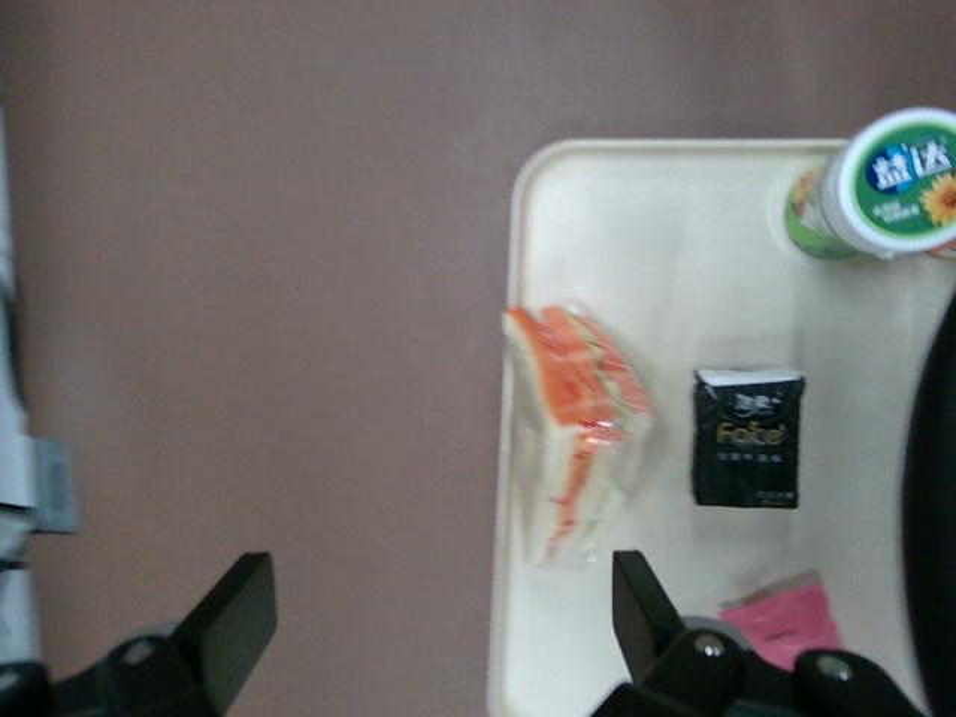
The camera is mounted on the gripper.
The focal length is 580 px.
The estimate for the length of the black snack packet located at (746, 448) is 72 mm.
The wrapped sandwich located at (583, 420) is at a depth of 240 mm.
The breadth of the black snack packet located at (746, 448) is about 50 mm.
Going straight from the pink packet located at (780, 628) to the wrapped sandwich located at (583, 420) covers 190 mm.
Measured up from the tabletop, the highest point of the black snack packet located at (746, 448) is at 31 mm.
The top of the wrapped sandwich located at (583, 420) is 109 mm above the tabletop.
